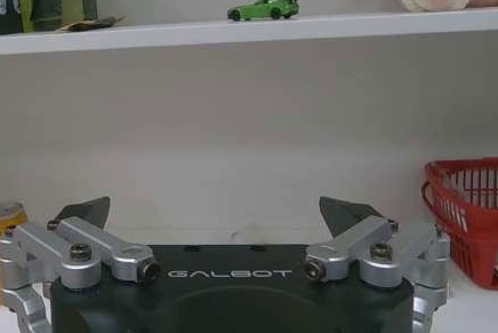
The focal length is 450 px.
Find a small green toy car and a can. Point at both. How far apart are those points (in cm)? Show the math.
Small green toy car: pixel (273, 7), depth ≈ 49.4 cm
Can: pixel (9, 215), depth ≈ 64.7 cm
Offset in the image plane ≈ 44.4 cm
Depth offset = 64.7 − 49.4 = 15.3 cm
Straight-line distance = √(offset in the image plane² + depth offset²) = √(44.4² + 15.3²) = 47.0 cm
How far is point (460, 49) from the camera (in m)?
0.65
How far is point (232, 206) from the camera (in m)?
0.74
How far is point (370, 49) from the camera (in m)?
0.67
